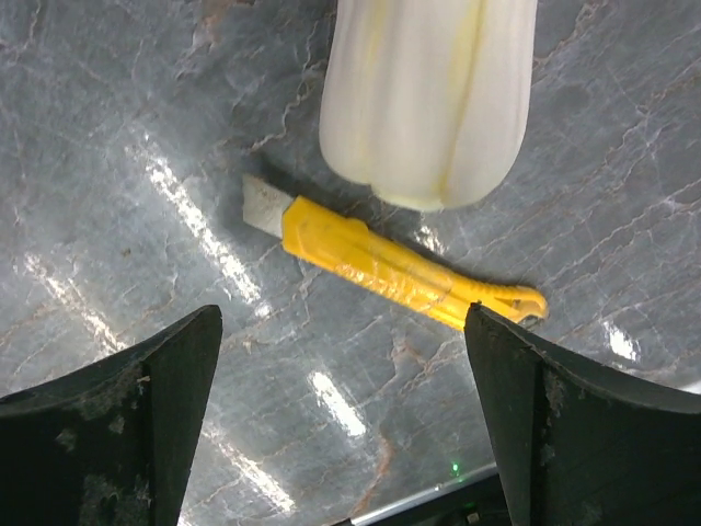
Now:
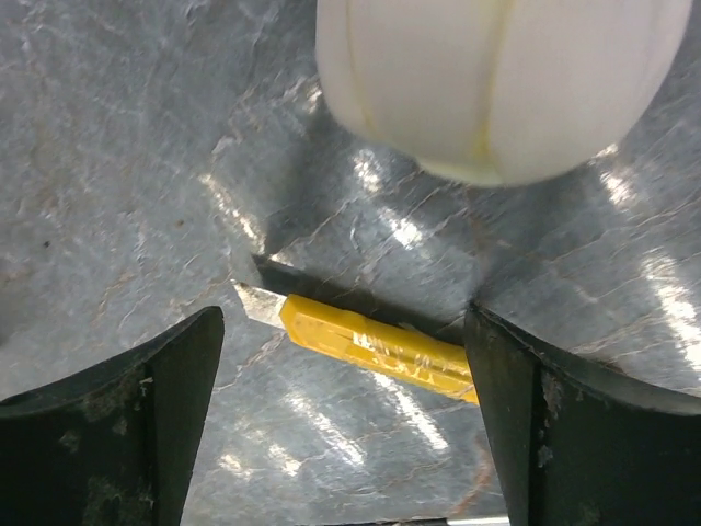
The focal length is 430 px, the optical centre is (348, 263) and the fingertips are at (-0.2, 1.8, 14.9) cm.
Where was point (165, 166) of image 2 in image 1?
[124, 198]
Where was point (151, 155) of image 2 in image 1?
[110, 187]
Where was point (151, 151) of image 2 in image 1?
[111, 184]
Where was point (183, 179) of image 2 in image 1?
[140, 211]
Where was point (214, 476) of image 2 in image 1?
out of view
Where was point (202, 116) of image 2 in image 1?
[173, 158]
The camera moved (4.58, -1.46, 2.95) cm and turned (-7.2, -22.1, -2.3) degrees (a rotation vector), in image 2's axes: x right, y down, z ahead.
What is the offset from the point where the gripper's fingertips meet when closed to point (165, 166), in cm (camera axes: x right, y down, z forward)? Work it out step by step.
In image 1: (124, 198)
Lens distortion: small
Without the rotation = (124, 198) rotated by (7.2, 22.1, 2.3) degrees = (308, 146)
Disparity in x = 308 - 165 = 143 px
Pixels from centre = 308 - 348 = -40 px
Depth = (focal length * move right - pixels from centre * move ahead) / disparity = (430 * 4.58 - (-40) * 2.95) / 143 = (1969.4 - (-118)) / 143 = 2087.4 / 143 = 14.6 cm
Right of the camera = (x - centre x) * depth / focal length = (165 - 348) * 14.6 / 430 = -6.2 cm
Down from the camera = (y - centre y) * depth / focal length = (166 - 263) * 14.6 / 430 = -3.3 cm
Offset = (right, down, depth) - fingertips = (-6.2, -3.3, 14.6) - (-0.2, 1.8, 14.9) = (-6.0, -5.1, -0.3) cm
Would closing now pinch that exact spot? no
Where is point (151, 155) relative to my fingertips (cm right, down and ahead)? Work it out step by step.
In image 1: (110, 187)
Lens distortion: small
Without the rotation = (110, 187) rotated by (7.2, 22.1, 2.3) degrees = (296, 136)
Disparity in x = 296 - 151 = 145 px
Pixels from centre = 296 - 348 = -52 px
Depth = (focal length * move right - pixels from centre * move ahead) / disparity = (430 * 4.58 - (-52) * 2.95) / 145 = (1969.4 - (-153.4)) / 145 = 2122.8 / 145 = 14.6 cm
Right of the camera = (x - centre x) * depth / focal length = (151 - 348) * 14.6 / 430 = -6.7 cm
Down from the camera = (y - centre y) * depth / focal length = (155 - 263) * 14.6 / 430 = -3.7 cm
Offset = (right, down, depth) - fingertips = (-6.7, -3.7, 14.6) - (-0.2, 1.8, 14.9) = (-6.5, -5.5, -0.3) cm
Would closing now pinch that exact spot? no
